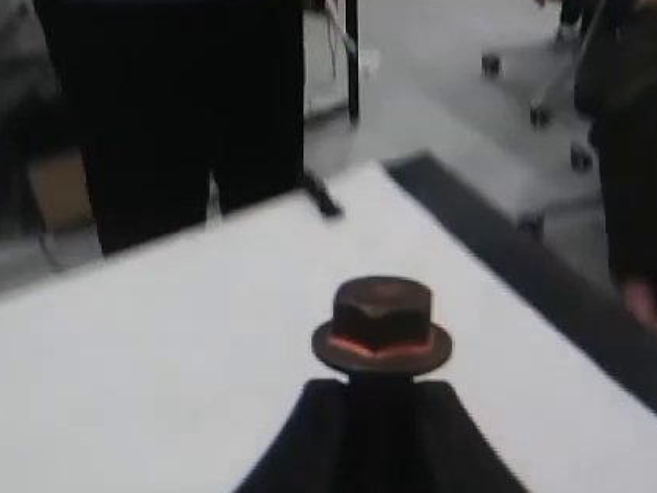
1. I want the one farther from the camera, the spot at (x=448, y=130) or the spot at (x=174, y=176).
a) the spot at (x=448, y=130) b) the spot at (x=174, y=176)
a
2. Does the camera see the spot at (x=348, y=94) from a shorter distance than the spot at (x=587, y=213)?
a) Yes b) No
b
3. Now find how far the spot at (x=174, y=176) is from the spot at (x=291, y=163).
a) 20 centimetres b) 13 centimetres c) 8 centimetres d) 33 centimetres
a
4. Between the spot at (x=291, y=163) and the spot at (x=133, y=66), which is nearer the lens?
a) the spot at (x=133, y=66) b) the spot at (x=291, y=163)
a
